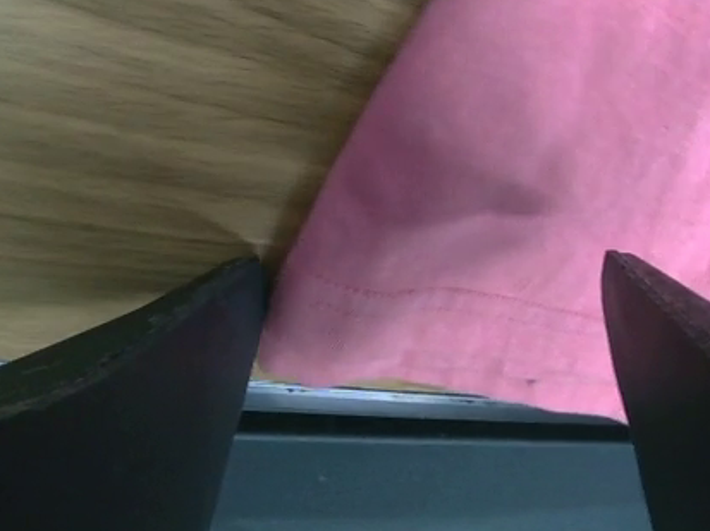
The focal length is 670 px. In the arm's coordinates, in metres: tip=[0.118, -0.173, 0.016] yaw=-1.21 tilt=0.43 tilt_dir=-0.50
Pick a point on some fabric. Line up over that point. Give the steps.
Fabric: at (702, 54)
Where the gripper would land: (415, 235)
Error right in the picture ≈ 0.071 m
Error up in the picture ≈ 0.035 m
Picture right, in the arm's axes = (cos(yaw), sin(yaw)) = (cos(-1.21), sin(-1.21)) = (0.353, -0.936)
Picture up, in the arm's axes = (-sin(yaw), cos(yaw)) = (0.936, 0.353)
Move = error right × picture right + error up × picture up = 0.071 × (0.353, -0.936) + 0.035 × (0.936, 0.353) = (0.058, -0.054) m
New position = tip + move = (0.118, -0.173) + (0.058, -0.054) = (0.176, -0.227) m
Length of the move = √(0.058² + (-0.054)²) = 0.079 m
Lined up to begin with (within 0.02 m)? 0.079 ≥ 0.02, so no
